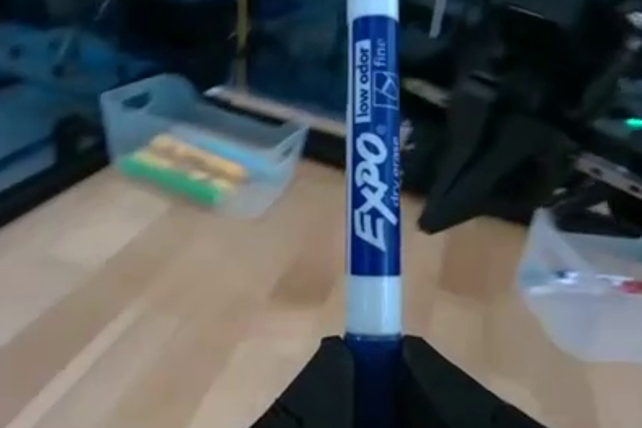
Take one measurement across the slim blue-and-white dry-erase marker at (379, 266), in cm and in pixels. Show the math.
Physical size: about 1.0 cm
Edges: (348, 266), (400, 266)
Size in pixels = 400 - 348 = 52 px
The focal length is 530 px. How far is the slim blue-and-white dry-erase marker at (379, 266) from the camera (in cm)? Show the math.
Depth = focal length * physical size / size in pixels = 530 * 1.0 / 52 = 10.2 cm
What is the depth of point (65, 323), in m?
0.387
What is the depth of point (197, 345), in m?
0.396
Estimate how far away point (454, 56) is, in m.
0.322
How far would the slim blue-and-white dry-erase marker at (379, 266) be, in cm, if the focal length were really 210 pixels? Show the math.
Depth = focal length * physical size / size in pixels = 210 * 1.0 / 52 = 4.0 cm
